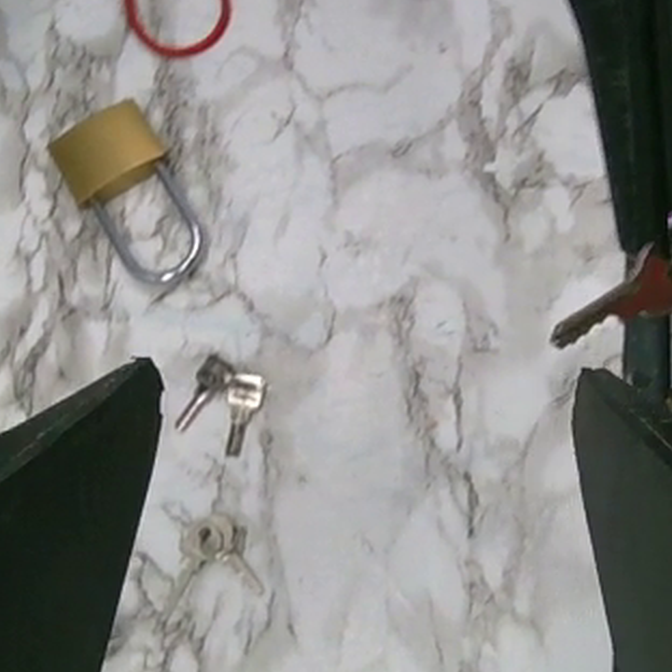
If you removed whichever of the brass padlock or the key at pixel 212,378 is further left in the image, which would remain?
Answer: the key
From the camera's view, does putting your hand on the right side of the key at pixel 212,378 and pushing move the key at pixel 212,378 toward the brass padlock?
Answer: yes
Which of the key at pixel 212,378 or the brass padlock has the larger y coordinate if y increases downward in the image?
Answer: the key
